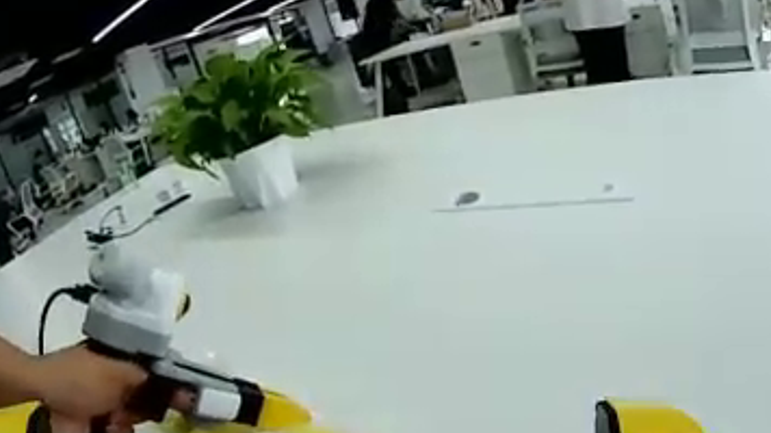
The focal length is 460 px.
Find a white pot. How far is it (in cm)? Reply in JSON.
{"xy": [260, 176], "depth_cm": 91.7}
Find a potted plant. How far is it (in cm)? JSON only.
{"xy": [230, 122], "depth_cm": 80.5}
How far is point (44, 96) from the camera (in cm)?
522.1
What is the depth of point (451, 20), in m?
3.782
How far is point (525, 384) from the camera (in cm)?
31.9
